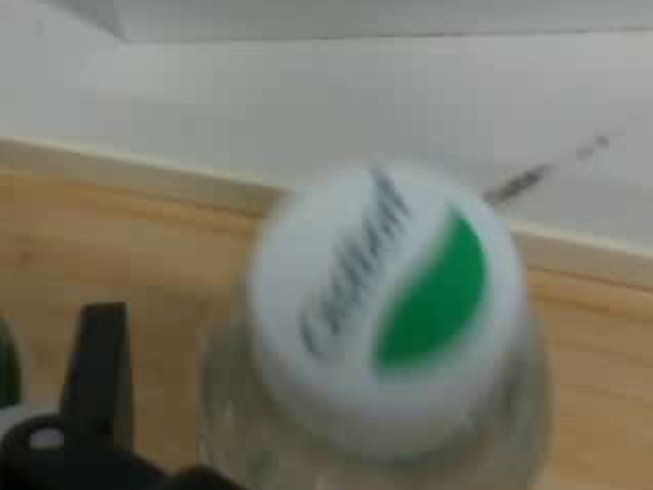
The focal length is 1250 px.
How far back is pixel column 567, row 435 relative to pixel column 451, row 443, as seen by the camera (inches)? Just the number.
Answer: 6.6
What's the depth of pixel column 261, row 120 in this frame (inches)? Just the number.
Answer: 14.3
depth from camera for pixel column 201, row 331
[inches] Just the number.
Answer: 13.4
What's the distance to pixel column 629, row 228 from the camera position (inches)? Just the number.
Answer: 14.0
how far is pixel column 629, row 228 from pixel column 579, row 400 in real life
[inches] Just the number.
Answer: 2.0
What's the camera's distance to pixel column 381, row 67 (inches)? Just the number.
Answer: 14.6
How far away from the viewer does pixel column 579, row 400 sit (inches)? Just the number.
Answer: 13.2
